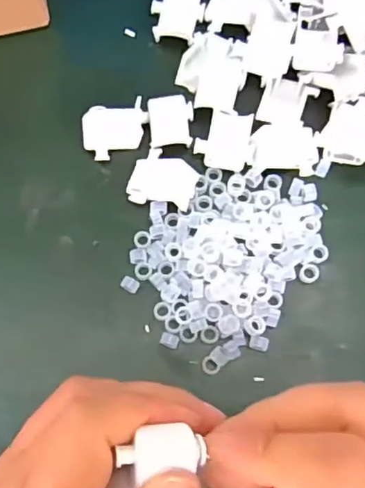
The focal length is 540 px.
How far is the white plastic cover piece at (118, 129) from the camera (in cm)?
28.7
